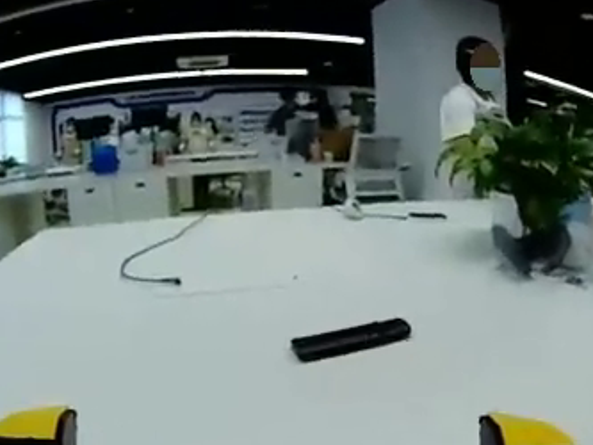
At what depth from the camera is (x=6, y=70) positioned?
137.82 inches

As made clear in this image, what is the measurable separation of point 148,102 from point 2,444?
5055 millimetres

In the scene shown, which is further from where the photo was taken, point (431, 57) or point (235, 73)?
point (235, 73)

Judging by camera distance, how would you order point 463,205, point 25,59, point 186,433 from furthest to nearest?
point 25,59, point 463,205, point 186,433

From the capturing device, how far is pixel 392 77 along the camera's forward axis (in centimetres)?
330.2

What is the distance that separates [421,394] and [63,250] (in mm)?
862

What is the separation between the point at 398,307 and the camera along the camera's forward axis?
20.82 inches

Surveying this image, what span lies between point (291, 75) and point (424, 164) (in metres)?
2.580

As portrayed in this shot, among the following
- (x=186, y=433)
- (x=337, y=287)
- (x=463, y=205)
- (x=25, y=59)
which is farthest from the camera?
(x=25, y=59)

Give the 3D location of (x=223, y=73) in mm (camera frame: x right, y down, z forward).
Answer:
(-943, -1949, 4604)

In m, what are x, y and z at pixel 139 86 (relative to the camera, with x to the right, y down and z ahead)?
(-2.065, -1.818, 4.467)

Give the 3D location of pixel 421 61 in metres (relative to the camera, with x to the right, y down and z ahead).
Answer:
(1.042, -1.337, 2.813)

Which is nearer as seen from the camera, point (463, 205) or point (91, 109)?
point (463, 205)

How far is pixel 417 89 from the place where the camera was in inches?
114.83

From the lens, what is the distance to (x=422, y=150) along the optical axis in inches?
114.72

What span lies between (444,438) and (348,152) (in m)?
2.837

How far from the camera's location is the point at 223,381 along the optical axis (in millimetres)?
364

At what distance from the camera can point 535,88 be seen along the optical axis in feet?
11.211

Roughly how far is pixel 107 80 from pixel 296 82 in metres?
2.505

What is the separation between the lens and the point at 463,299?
0.536 m

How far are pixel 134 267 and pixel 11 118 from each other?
4819mm

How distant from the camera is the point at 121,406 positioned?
30.9 centimetres

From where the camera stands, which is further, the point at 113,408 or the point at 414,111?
the point at 414,111
